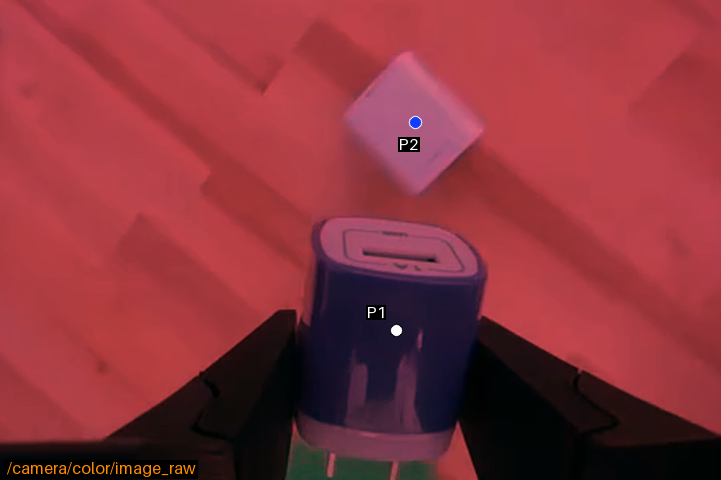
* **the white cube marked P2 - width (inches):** 1.7
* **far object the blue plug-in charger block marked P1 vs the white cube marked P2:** white cube
